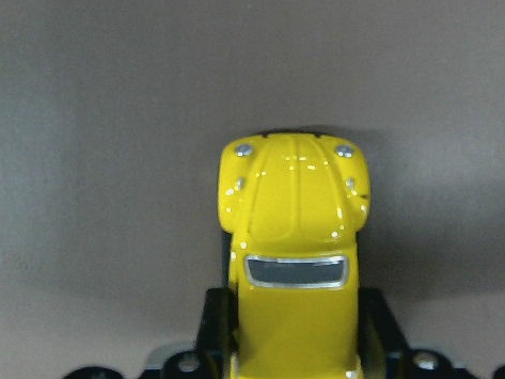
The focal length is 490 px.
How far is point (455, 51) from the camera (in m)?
0.172
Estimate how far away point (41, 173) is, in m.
0.172
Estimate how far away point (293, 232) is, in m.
0.142
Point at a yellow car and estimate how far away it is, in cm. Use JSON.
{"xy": [294, 192], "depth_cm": 14.6}
